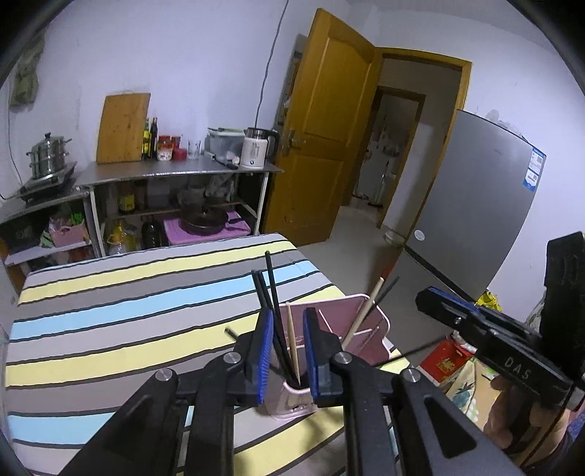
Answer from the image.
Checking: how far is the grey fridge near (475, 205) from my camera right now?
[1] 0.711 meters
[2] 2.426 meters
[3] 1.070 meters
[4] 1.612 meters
[1] 0.711 meters

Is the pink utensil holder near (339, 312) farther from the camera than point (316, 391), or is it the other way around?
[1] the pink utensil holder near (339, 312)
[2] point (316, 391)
[1] the pink utensil holder near (339, 312)

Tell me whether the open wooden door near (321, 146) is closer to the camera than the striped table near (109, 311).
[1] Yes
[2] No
[2] No

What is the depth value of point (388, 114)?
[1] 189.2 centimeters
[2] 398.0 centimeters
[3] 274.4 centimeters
[3] 274.4 centimeters

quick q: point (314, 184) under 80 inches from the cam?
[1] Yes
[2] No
[1] Yes

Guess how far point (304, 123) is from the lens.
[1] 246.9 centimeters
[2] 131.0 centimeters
[2] 131.0 centimeters

